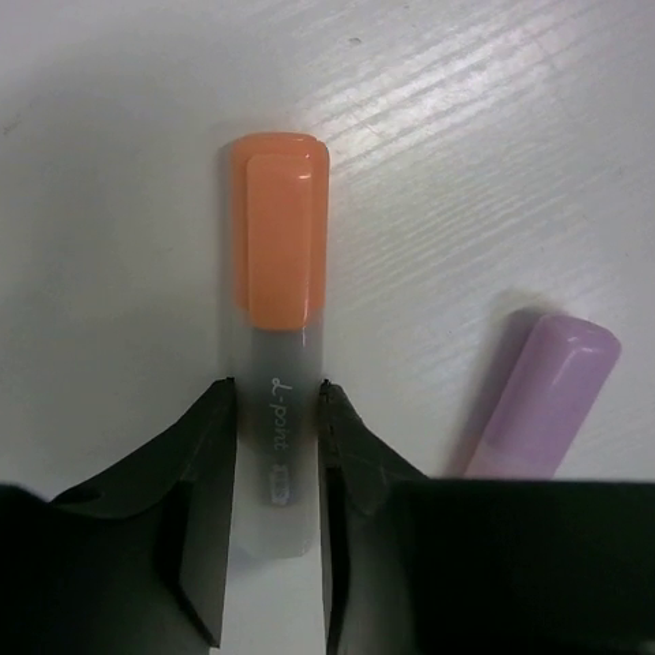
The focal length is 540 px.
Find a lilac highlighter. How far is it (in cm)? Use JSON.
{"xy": [547, 396], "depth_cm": 14.5}
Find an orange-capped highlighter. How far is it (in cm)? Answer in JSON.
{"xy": [277, 246], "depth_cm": 12.4}
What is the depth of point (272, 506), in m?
0.154
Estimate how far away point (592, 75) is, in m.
0.131
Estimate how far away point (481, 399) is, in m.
0.157
